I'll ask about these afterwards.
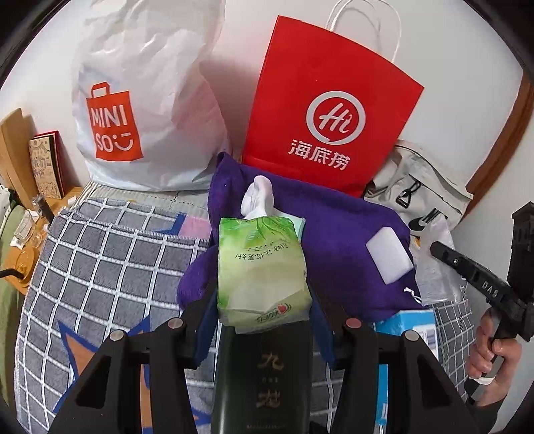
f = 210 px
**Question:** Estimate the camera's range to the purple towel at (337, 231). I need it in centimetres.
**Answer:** Its depth is about 32.3 cm.

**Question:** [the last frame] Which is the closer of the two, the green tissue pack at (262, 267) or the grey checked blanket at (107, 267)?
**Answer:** The green tissue pack is closest.

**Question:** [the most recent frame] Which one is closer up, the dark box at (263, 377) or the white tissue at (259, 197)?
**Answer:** The dark box is nearer the lens.

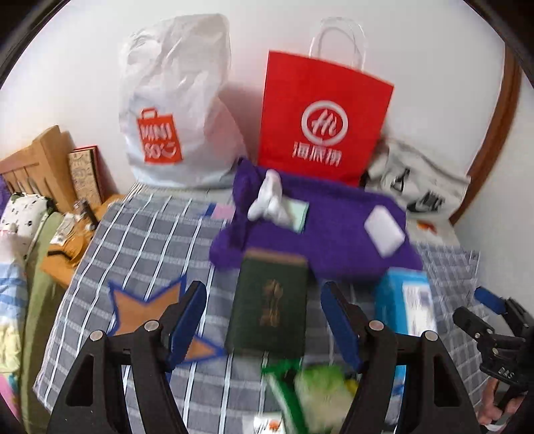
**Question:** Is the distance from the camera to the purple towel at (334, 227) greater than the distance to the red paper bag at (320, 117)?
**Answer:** Yes

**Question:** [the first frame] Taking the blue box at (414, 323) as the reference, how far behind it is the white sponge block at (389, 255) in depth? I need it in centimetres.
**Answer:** 9.8 cm more distance.

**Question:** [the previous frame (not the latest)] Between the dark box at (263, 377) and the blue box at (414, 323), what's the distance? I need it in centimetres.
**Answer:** That's roughly 19.9 cm.

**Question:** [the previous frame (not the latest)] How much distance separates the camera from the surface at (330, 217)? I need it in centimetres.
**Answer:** 33.8 cm.

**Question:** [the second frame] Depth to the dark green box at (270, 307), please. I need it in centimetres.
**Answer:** It's about 19.9 cm away.

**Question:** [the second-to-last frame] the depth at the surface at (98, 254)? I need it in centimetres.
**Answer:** Somewhere near 19.8 cm.

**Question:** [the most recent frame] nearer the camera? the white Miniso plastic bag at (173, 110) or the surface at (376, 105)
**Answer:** The white Miniso plastic bag at (173, 110) is the nearer one.

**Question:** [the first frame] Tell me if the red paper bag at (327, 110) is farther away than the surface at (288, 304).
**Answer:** Yes

